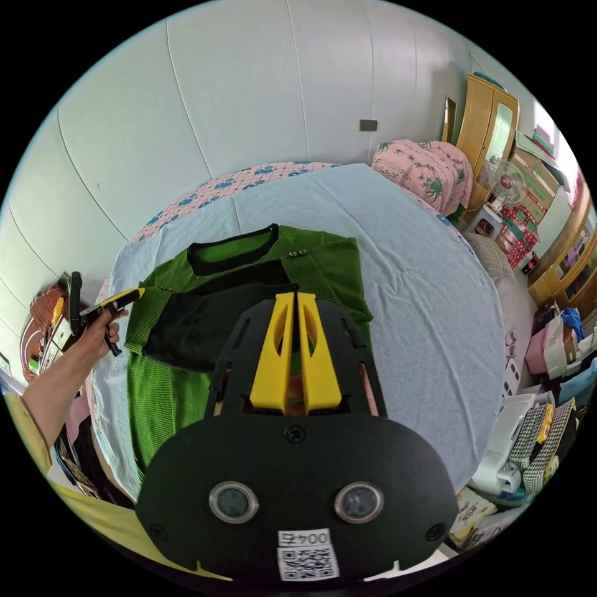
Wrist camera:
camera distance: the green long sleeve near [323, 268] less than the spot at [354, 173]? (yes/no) Yes.
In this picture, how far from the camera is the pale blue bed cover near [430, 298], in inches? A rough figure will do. 13 inches.
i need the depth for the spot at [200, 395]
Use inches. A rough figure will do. 11 inches.
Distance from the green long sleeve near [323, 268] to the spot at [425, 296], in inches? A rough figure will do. 10 inches.
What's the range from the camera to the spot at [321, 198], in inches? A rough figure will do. 20 inches.
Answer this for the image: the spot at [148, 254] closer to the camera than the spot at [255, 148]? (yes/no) Yes.
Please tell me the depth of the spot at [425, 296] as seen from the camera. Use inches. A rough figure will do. 13 inches.
